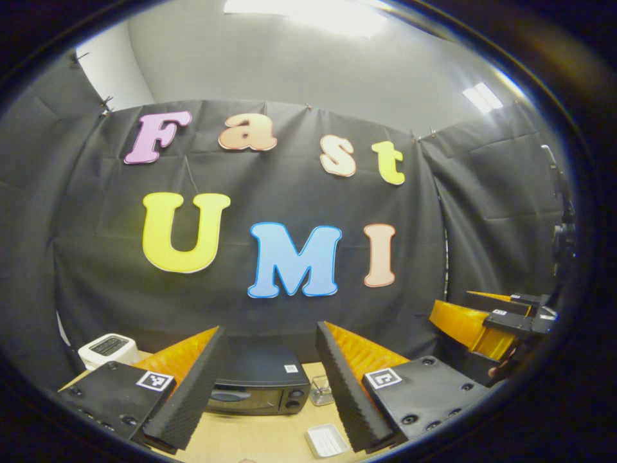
Prompt: I'd like to know the distance between the spot at pixel (x=171, y=332) and the spot at pixel (x=285, y=282). (in cm) Roughly is fine. Say it as you would aloud.
Response: Fifty-three centimetres

Prompt: Which would the camera see as farther away: the spot at pixel (x=405, y=206) or the spot at pixel (x=359, y=325)?
Response: The spot at pixel (x=405, y=206)

Prompt: Need the farther of the spot at pixel (x=158, y=253) and the spot at pixel (x=313, y=134) from the camera.
Response: The spot at pixel (x=313, y=134)

Prompt: Straight-line distance, the spot at pixel (x=405, y=206) to the spot at pixel (x=359, y=325) in cm? Roughly is fine. Say it as you would aloud.
Response: Seventy-one centimetres

Prompt: the depth at the spot at pixel (x=205, y=187) in cm? Roughly is fine. Say it as you would aloud.
Response: Seventy-three centimetres

